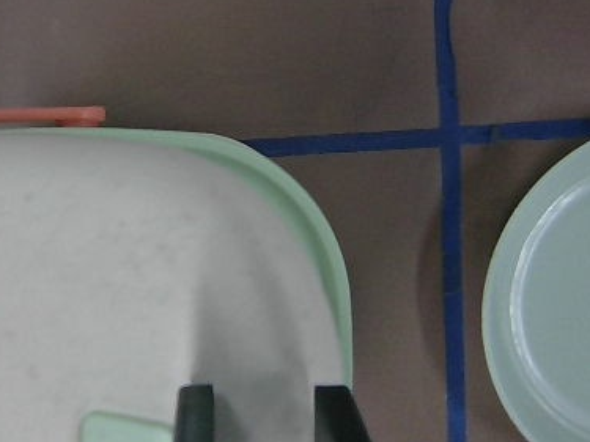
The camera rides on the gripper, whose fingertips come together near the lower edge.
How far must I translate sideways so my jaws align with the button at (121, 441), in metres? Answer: 0.034 m left
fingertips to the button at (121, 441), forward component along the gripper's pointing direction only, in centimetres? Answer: ~2.0 cm
